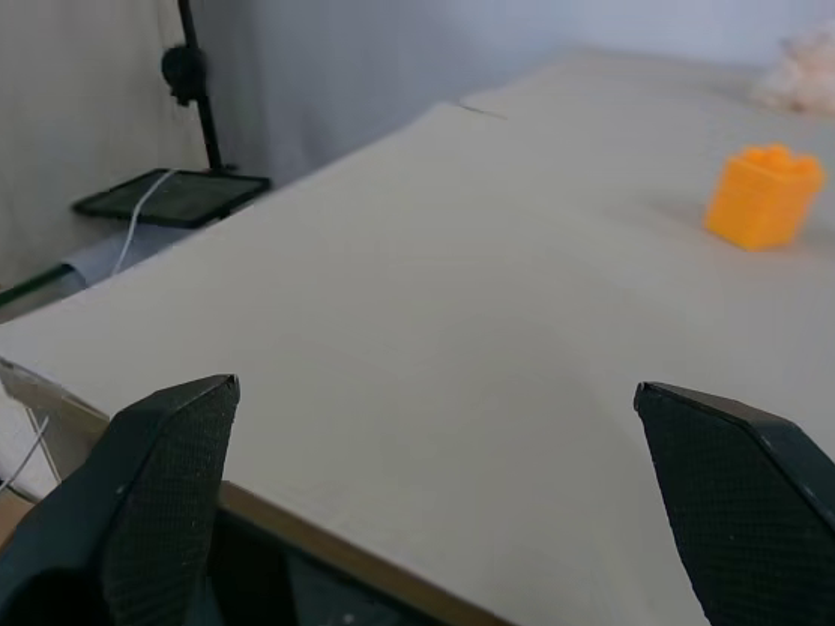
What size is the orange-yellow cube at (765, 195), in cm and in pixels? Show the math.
True span ≈ 5.9 cm
Edge pixels: (744, 248), (785, 146)
Apparent span = √((785 - 744)² + (248 - 146)²) = 110 px
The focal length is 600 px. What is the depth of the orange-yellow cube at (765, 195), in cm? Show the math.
Depth = focal length × true span / apparent span = 600 × 5.9 / 110 = 32.2 cm
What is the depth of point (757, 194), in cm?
30.9
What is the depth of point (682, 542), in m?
0.088
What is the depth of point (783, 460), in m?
0.068
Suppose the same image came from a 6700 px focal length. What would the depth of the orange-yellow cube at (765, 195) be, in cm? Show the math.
Depth = focal length × true span / apparent span = 6700 × 5.9 / 110 = 359.4 cm
